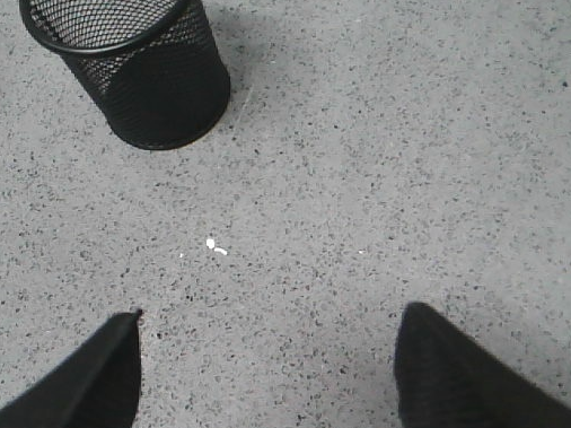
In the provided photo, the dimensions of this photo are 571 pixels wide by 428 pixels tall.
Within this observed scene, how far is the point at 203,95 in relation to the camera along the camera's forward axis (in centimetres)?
31.4

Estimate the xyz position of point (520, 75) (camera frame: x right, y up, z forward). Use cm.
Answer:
(13.9, 8.2, 33.0)

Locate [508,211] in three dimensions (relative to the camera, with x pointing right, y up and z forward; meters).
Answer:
(0.118, 0.001, 0.297)

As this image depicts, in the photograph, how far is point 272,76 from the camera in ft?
1.149

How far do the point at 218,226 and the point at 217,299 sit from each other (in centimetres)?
4.2

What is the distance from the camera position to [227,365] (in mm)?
282

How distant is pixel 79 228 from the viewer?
322 mm

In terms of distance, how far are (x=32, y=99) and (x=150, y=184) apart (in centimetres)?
11.1

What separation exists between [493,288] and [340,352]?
0.274 feet

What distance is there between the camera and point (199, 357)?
285mm

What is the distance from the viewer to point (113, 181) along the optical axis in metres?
0.332

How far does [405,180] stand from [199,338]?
0.465 ft

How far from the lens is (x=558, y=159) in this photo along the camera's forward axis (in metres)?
0.306

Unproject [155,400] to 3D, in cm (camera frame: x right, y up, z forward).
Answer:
(-6.5, -9.3, 27.9)

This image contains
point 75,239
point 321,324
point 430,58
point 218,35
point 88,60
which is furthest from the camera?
point 218,35

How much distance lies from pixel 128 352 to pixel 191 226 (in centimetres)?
21.6

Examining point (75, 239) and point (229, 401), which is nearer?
point (229, 401)

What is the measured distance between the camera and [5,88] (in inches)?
14.59

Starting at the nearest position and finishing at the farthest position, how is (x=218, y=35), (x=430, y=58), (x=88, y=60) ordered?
(x=88, y=60) < (x=430, y=58) < (x=218, y=35)

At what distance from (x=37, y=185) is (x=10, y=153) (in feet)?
0.110

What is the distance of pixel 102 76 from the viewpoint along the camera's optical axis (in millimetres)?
271

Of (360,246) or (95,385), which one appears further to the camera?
(360,246)

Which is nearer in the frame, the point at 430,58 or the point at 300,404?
the point at 300,404
